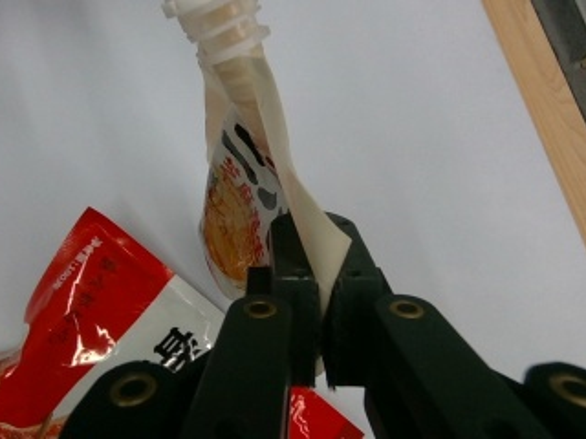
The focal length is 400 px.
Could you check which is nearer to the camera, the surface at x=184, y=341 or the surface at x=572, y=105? surface at x=184, y=341
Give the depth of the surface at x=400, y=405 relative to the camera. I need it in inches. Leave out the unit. 2.5
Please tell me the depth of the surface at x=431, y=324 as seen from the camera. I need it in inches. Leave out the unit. 2.6
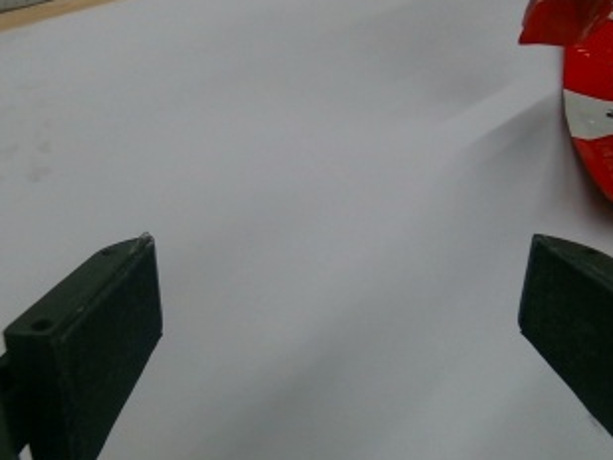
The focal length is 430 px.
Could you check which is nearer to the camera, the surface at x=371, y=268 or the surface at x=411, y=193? surface at x=371, y=268
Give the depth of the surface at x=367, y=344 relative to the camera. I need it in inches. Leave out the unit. 6.6
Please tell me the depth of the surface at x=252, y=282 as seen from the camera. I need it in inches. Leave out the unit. 7.2
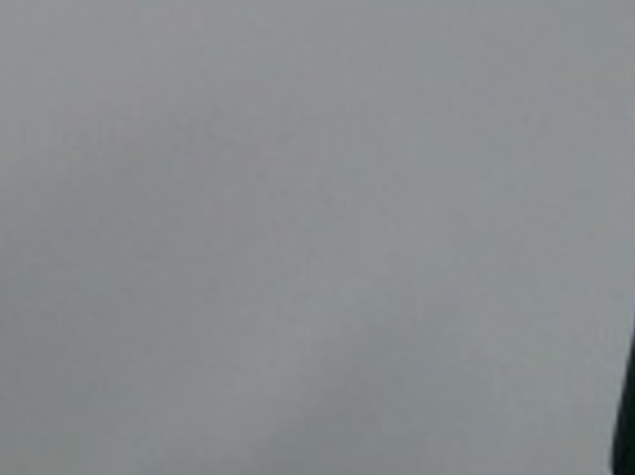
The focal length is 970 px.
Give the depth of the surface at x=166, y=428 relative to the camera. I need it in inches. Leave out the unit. 6.0
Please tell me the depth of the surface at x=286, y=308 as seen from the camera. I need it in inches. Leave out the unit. 6.5
